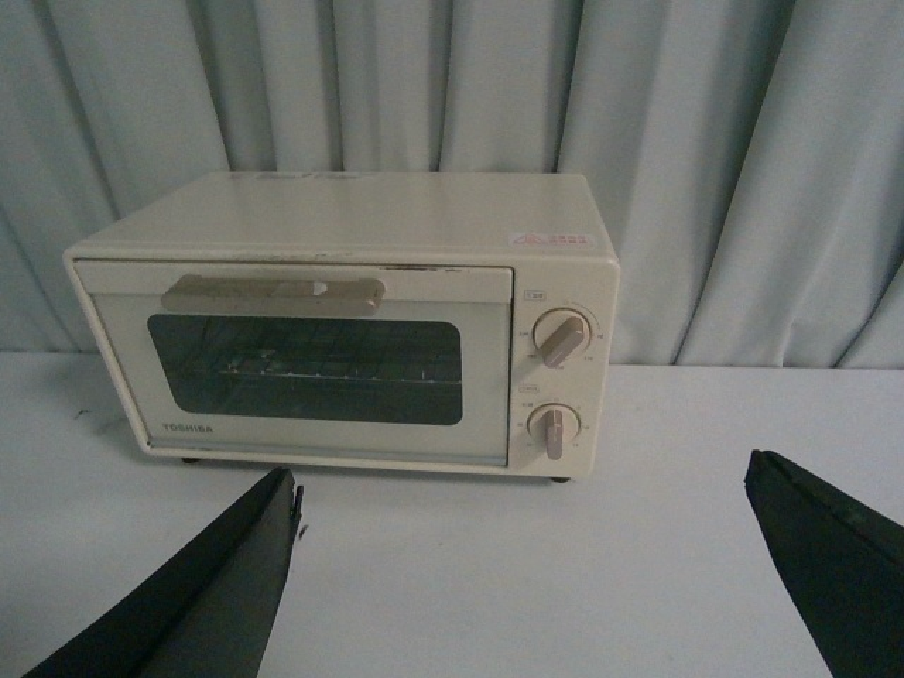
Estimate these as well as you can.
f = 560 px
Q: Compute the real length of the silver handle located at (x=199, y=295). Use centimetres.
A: about 14.0 centimetres
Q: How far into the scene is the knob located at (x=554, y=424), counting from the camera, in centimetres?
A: about 38.4 centimetres
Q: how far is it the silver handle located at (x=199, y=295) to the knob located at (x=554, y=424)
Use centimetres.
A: about 24.3 centimetres
